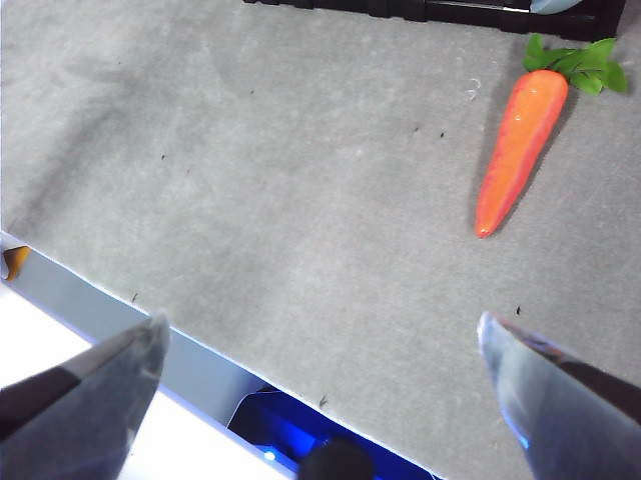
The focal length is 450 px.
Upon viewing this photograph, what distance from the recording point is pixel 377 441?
331mm

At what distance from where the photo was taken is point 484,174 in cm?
37.4

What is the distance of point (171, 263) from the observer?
1.454 ft

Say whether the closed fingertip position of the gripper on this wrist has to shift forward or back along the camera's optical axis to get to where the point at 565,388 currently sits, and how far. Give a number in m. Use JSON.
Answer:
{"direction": "back", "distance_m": 0.038}

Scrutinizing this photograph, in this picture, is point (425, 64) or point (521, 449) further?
point (425, 64)

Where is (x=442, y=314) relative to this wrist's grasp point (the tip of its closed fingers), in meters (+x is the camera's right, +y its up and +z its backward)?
(0.087, -0.032, -0.213)

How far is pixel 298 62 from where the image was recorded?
482mm

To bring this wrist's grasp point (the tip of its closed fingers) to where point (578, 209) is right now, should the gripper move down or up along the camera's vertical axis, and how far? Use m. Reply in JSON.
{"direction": "up", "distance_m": 0.048}

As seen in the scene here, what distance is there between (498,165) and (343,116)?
16.0 cm

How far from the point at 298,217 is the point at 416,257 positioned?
0.115m

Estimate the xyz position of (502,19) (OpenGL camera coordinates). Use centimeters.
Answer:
(15.5, 19.7, -40.6)

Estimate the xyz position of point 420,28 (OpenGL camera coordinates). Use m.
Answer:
(0.090, 0.208, -0.447)

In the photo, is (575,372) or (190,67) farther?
(190,67)

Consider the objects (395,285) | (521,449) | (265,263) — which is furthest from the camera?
(265,263)

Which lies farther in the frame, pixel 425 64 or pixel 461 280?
pixel 425 64

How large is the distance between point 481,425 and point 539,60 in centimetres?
28.6

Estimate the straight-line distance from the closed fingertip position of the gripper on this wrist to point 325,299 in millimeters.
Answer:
249

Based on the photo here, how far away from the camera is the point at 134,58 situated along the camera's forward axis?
1.872ft

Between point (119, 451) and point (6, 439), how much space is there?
38 millimetres

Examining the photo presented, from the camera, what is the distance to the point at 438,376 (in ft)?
1.092

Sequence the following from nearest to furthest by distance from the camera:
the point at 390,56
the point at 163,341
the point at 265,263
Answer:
the point at 163,341 < the point at 265,263 < the point at 390,56

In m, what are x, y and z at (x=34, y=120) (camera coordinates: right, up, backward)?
(-0.385, 0.155, -0.593)

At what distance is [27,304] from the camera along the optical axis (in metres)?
0.488

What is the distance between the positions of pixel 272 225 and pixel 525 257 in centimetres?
21.7

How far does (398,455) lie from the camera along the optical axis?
13.47 inches

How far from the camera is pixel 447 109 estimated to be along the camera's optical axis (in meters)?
0.406

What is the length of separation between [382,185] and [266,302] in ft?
0.477
